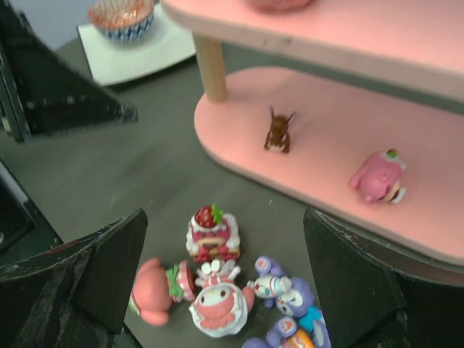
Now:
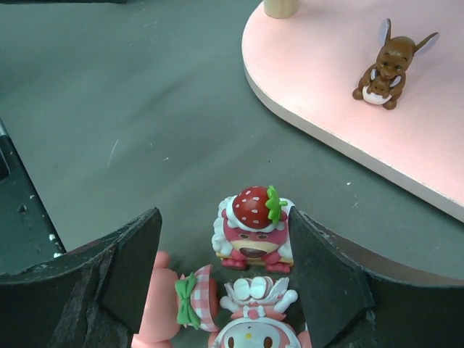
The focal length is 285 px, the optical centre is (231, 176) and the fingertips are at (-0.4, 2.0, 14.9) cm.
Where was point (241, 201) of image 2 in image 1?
[198, 214]
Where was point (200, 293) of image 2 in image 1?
[181, 274]
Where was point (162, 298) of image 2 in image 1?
[159, 283]
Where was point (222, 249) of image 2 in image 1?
[193, 249]
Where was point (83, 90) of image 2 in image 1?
[85, 162]
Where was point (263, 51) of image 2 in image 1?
[207, 124]
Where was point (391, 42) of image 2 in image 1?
[274, 118]
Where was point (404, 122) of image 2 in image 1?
[295, 160]
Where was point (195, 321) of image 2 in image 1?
[180, 291]
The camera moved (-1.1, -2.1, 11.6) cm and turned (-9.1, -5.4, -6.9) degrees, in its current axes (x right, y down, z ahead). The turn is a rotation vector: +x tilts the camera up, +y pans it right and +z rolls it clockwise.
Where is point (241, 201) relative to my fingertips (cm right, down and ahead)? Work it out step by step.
In image 1: (198, 214)
Lens distortion: small
Corrected for the turn = (198, 214) rotated by (9.1, 5.4, 6.9) degrees = (224, 166)
Disparity in y = 166 - 201 = -35 px
Pixels from centre = 166 - 176 = -10 px
Depth = (focal length * move down - pixels from centre * move ahead) / disparity = (285 * (-2.1) - (-10) * 11.6) / (-35) = (-598.5 - (-116)) / (-35) = -482.5 / (-35) = 13.8 cm
Right of the camera = (x - centre x) * depth / focal length = (241 - 231) * 13.8 / 285 = 0.5 cm
Down from the camera = (y - centre y) * depth / focal length = (201 - 176) * 13.8 / 285 = 1.2 cm
From the fingertips = (right, down, depth) - fingertips = (0.5, 1.2, 13.8) - (-0.4, 2.0, 14.9) = (0.9, -0.8, -1.1) cm
Would closing now pinch that exact spot? maybe
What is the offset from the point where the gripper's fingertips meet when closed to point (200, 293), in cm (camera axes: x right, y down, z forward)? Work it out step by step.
In image 1: (181, 274)
Lens distortion: small
Corrected for the turn = (181, 274) rotated by (9.1, 5.4, 6.9) degrees = (202, 220)
Disparity in y = 220 - 293 = -73 px
Pixels from centre = 220 - 176 = 44 px
Depth = (focal length * move down - pixels from centre * move ahead) / disparity = (285 * (-2.1) - 44 * 11.6) / (-73) = (-598.5 - 510.4) / (-73) = -1108.9 / (-73) = 15.2 cm
Right of the camera = (x - centre x) * depth / focal length = (200 - 231) * 15.2 / 285 = -1.7 cm
Down from the camera = (y - centre y) * depth / focal length = (293 - 176) * 15.2 / 285 = 6.2 cm
From the fingertips = (right, down, depth) - fingertips = (-1.7, 6.2, 15.2) - (-0.4, 2.0, 14.9) = (-1.3, 4.2, 0.3) cm
Would closing now pinch that exact spot? no
